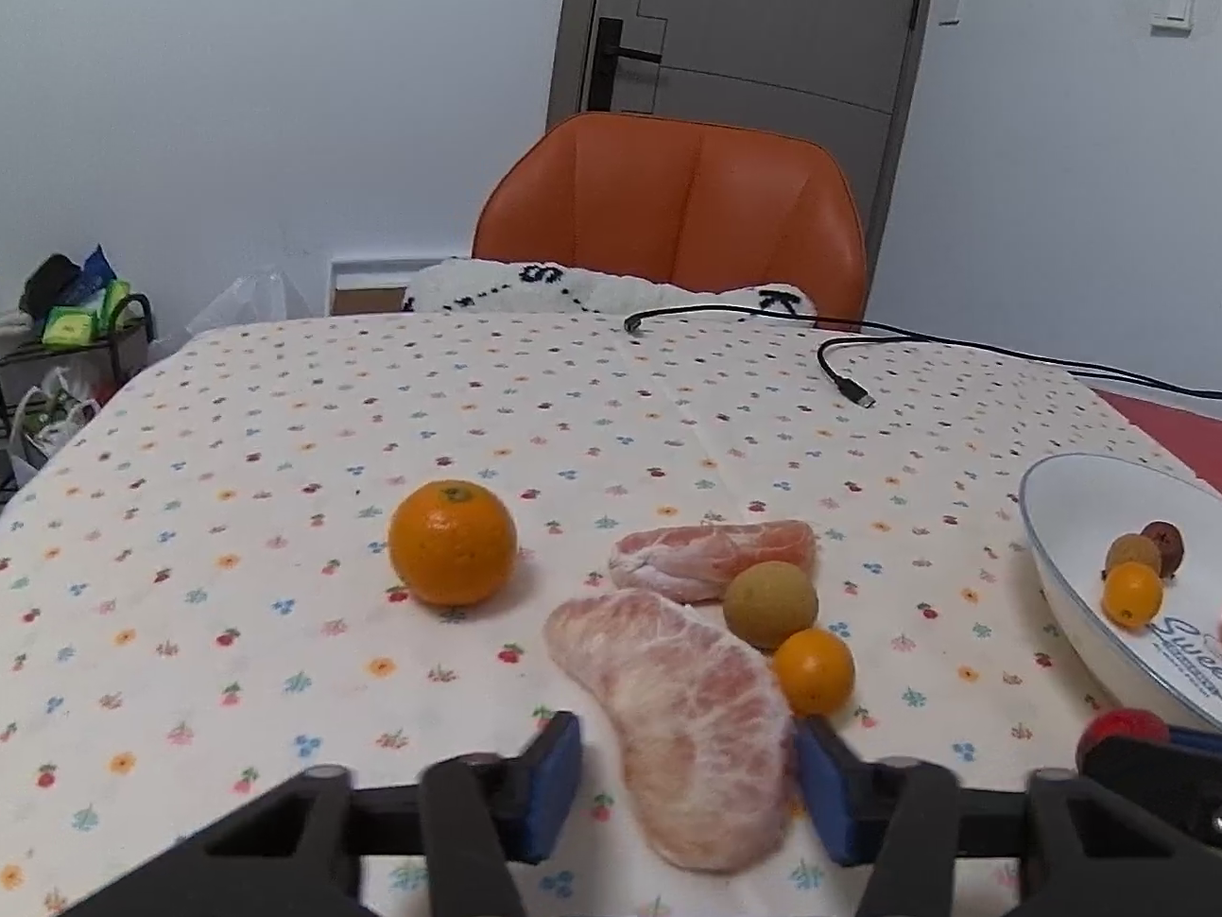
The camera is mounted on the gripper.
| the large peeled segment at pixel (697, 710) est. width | 1.6 inches |
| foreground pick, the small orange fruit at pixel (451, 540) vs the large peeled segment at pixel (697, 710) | the large peeled segment |
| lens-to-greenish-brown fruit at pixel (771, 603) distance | 7.8 inches |
